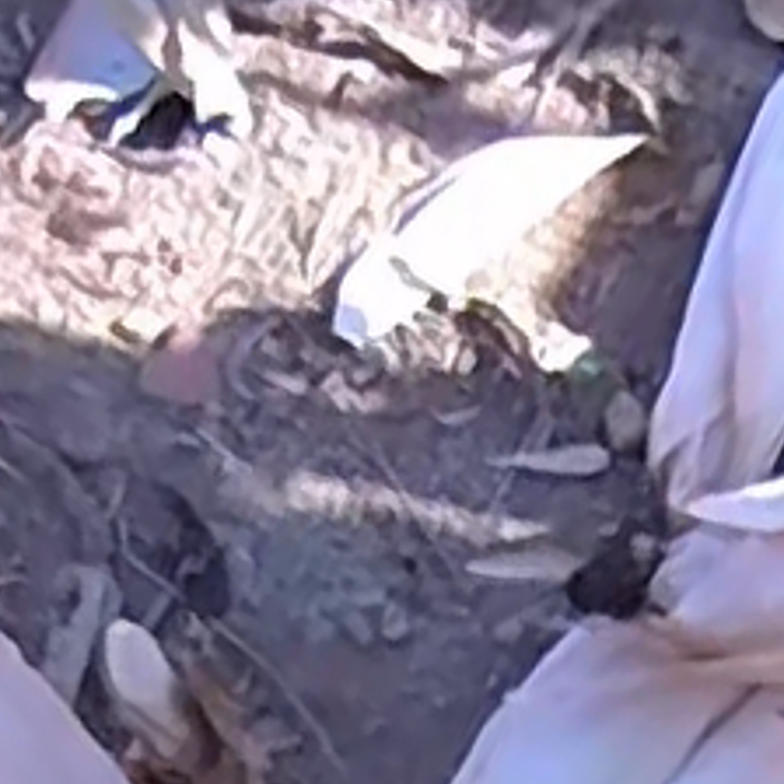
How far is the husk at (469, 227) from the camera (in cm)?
85.1
